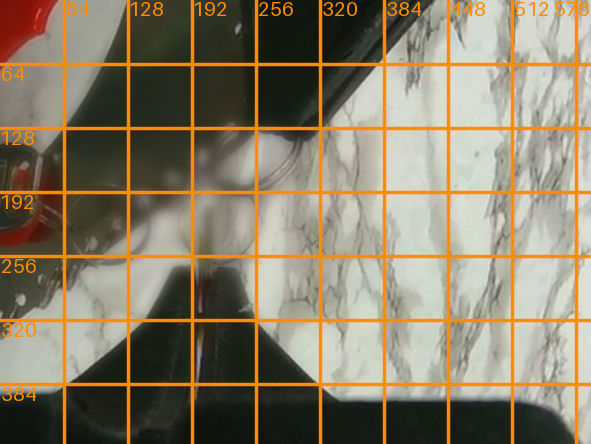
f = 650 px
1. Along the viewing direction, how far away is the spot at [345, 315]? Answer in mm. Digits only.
394
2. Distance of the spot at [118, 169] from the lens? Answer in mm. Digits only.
157
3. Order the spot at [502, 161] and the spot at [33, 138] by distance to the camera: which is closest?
spot at [33, 138]
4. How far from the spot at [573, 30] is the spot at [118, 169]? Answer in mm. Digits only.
436
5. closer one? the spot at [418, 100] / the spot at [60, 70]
spot at [60, 70]
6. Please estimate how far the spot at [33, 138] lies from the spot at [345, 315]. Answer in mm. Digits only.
212
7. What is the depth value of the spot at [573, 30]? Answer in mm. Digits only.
492
